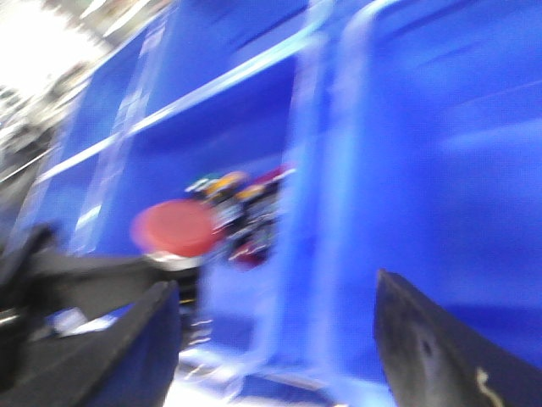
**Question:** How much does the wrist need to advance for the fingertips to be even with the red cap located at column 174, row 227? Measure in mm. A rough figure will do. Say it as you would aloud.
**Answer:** eighty millimetres

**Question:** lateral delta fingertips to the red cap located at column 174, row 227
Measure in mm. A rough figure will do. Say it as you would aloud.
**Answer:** left forty-eight millimetres

